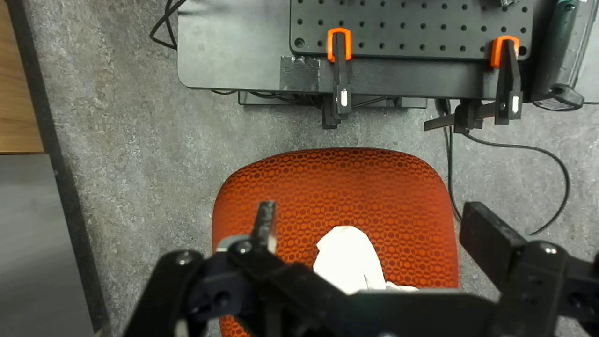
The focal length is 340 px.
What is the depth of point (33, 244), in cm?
101.0
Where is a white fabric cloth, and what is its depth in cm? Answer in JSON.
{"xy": [346, 263], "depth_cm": 67.1}
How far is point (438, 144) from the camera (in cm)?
127.7
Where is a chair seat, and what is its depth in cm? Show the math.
Location: (373, 190)
Edges: (224, 183), (453, 229)
Size in the image = sqrt((453 - 224)^2 + (229 - 183)^2) = 234 px
Real size ≈ 50.3 cm
Distance = focal length * real size / size in the image = 340 * 50.3 / 234 = 73.1 cm
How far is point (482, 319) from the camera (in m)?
0.085
